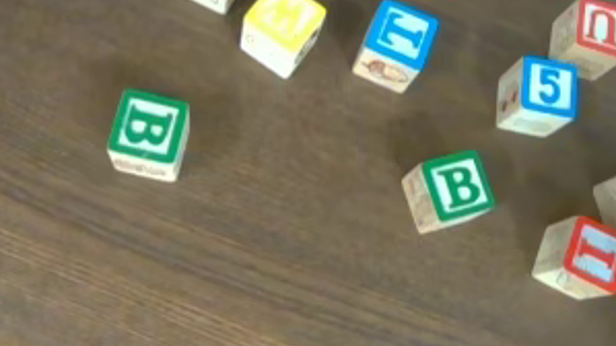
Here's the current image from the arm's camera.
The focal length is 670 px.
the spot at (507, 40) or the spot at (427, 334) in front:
the spot at (427, 334)
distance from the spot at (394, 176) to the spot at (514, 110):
7.0 cm
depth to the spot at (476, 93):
36.6 cm
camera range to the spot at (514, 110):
34.1 cm
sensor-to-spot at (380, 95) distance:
35.6 cm
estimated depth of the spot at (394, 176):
34.5 cm
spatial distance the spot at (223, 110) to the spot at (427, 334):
15.1 cm
